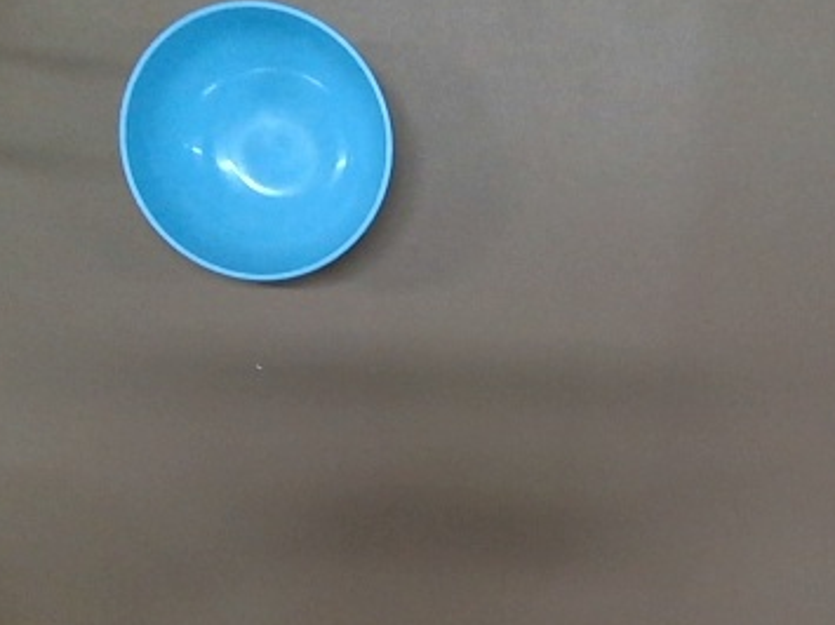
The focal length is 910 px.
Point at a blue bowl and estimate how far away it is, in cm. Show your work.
Pixel: (257, 144)
Opposite edges: (256, 1), (256, 278)
Span in the image = 278 - 1 = 277 px
Physical span: about 13.8 cm
Depth = focal length * physical span / span in the image = 910 * 13.8 / 277 = 45.3 cm
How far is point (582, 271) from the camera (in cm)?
52.2
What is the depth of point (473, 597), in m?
0.566
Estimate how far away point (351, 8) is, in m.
0.485
